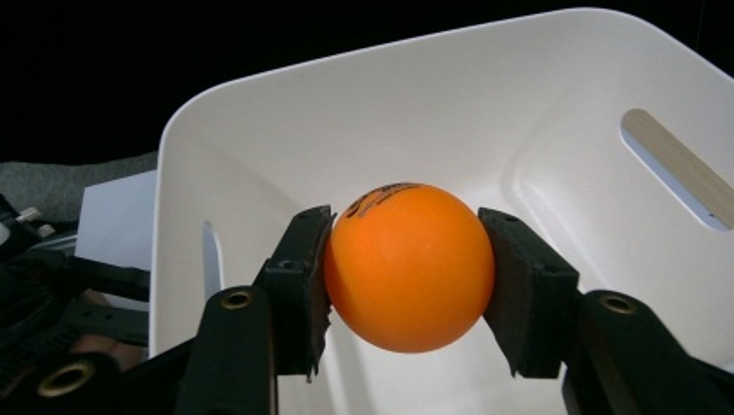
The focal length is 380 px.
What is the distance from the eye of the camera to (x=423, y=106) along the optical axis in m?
0.242

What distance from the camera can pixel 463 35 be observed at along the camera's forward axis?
208 mm

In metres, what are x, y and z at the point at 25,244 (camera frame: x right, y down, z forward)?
(-0.170, 0.019, 0.187)

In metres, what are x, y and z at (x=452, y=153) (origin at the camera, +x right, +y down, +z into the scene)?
(0.065, -0.041, 0.284)

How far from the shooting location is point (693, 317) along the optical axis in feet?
0.688

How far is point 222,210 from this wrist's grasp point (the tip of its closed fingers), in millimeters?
133

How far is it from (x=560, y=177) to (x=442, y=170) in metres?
0.090

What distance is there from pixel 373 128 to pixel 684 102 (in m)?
0.170

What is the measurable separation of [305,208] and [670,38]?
0.790 feet

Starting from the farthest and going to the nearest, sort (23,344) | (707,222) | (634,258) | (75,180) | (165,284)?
(75,180)
(634,258)
(707,222)
(23,344)
(165,284)

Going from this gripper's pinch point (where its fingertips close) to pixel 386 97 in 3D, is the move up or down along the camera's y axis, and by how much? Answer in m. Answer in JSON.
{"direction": "up", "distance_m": 0.073}

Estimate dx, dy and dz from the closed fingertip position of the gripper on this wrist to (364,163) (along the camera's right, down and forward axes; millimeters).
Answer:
(-10, -38, 155)

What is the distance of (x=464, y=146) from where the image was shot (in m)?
0.282

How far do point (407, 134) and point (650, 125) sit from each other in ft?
0.467

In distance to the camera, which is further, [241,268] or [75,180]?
[75,180]

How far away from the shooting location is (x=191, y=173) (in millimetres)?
186

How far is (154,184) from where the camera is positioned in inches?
13.58

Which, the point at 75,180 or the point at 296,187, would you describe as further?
the point at 75,180

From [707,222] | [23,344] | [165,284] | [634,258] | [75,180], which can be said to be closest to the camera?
[165,284]

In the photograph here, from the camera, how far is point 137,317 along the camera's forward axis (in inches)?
7.04

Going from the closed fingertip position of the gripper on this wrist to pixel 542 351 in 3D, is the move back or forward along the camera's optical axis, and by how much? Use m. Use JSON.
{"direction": "back", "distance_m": 0.040}

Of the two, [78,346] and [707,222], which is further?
[707,222]

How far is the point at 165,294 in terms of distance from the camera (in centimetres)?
13.3

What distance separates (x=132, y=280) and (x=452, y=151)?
220mm

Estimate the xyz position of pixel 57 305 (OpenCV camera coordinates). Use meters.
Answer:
(-0.146, 0.047, 0.177)

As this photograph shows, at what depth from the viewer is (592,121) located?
0.250m

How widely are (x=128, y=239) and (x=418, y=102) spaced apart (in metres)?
0.263
